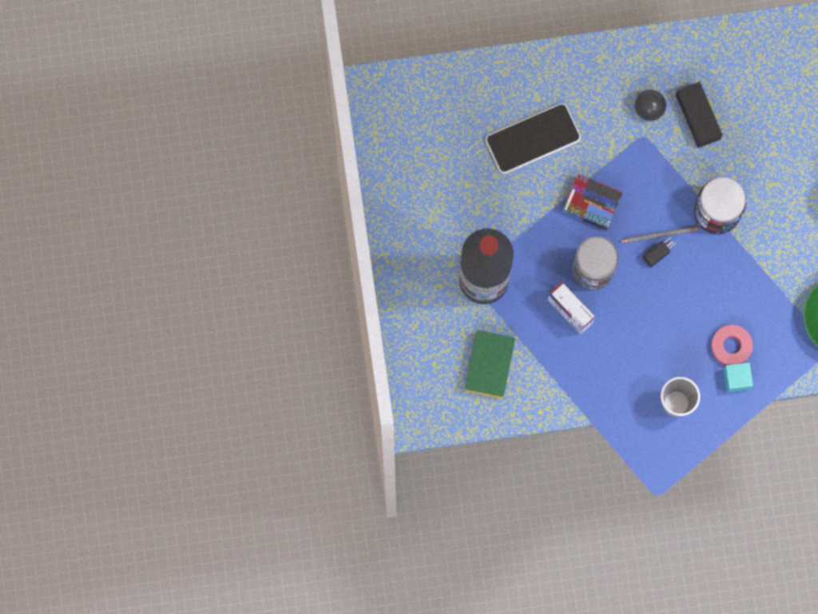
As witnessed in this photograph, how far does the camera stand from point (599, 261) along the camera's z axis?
512.8 cm

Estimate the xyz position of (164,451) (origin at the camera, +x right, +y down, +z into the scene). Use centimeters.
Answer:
(-50.1, 29.5, 609.7)

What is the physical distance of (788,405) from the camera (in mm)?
6114

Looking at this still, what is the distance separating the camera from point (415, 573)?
19.856ft

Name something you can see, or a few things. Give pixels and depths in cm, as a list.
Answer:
- charger [657,253]: 521.3 cm

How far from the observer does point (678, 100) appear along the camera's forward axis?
528.2cm

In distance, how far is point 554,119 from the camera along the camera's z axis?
17.322 ft

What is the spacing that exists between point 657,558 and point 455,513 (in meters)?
0.42

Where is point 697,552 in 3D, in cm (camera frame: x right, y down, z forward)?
(58.7, 50.0, 606.0)

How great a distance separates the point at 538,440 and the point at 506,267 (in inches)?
45.82

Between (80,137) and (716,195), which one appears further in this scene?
(80,137)

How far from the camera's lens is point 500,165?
5.26 metres

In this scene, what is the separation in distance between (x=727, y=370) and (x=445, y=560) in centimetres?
109.1

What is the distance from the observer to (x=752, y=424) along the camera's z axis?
20.038ft

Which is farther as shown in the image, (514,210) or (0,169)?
(0,169)

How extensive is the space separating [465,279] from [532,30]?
4.235 feet

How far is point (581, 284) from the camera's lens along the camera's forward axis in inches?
205.19

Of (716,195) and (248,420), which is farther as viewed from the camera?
(248,420)
